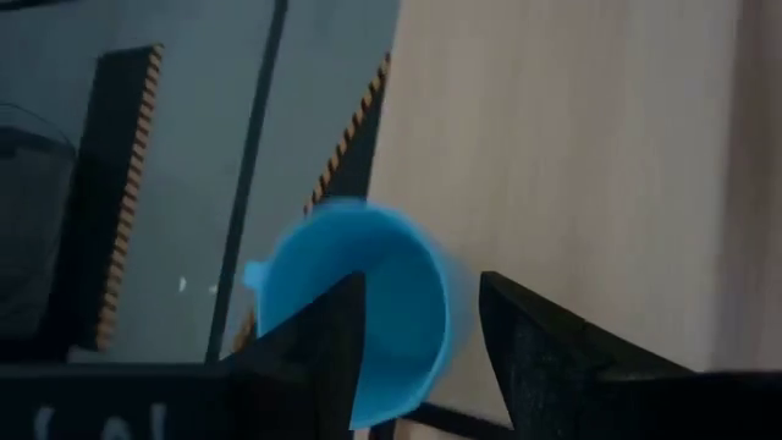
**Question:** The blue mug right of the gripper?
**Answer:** no

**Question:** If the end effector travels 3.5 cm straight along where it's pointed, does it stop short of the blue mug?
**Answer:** yes

